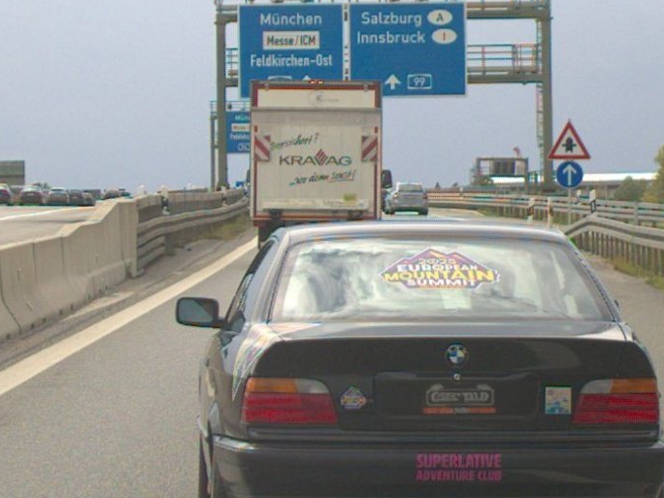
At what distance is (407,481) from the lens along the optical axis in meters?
10.9

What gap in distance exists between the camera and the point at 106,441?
63.2ft

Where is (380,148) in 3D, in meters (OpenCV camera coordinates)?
(0.79, -1.64, 54.64)

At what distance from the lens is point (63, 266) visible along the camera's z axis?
3494 cm

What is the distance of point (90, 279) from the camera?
3806 cm

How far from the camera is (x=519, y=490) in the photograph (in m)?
11.0

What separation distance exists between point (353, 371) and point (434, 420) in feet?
1.81

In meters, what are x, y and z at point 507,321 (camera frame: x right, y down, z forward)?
(0.70, 0.29, 13.39)

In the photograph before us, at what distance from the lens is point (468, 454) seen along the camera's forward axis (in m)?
11.0

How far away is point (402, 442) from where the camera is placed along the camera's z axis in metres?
11.0

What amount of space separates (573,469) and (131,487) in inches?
231

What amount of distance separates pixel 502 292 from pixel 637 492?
1.03 metres

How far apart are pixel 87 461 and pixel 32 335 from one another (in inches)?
483

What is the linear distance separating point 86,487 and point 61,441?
109 inches

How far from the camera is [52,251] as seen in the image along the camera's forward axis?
33.8m

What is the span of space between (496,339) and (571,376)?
0.28 m

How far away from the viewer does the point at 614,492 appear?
36.1ft

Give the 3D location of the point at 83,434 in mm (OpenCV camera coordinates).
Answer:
(-1483, 1093, 19771)
